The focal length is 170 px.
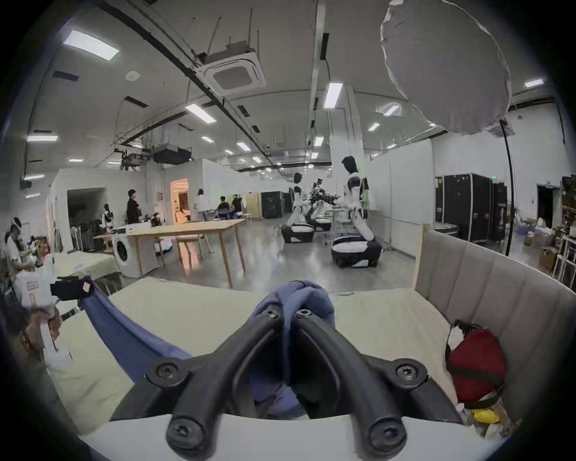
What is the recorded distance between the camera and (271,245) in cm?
375.5

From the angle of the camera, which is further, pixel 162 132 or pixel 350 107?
pixel 162 132

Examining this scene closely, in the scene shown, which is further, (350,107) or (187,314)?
(350,107)

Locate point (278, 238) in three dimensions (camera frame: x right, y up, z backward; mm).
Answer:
(-244, -197, -4452)

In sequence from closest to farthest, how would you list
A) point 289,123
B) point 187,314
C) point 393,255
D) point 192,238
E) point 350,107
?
point 187,314
point 393,255
point 192,238
point 350,107
point 289,123

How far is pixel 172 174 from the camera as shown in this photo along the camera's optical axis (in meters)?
6.297

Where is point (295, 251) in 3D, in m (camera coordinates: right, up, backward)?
(0.134, -0.401, -3.275)

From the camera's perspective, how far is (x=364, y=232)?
7.283ft

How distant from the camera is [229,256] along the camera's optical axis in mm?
3218

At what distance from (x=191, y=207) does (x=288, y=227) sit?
5.115 metres

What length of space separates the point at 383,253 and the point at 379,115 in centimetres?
667.5

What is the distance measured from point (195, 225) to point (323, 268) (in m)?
1.861

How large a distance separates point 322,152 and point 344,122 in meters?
2.766

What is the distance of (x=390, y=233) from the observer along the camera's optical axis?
277.1cm

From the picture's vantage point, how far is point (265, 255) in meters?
3.112

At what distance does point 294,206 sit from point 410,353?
3.471m

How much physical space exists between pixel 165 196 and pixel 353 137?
8192 millimetres

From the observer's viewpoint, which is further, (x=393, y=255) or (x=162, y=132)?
(x=162, y=132)

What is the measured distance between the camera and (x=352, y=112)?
15.587ft

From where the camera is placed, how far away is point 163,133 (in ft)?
18.252

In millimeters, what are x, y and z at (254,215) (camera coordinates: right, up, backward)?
(-1570, 686, -7828)

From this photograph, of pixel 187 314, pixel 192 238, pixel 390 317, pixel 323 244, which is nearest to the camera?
pixel 390 317

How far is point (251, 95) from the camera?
16.507ft
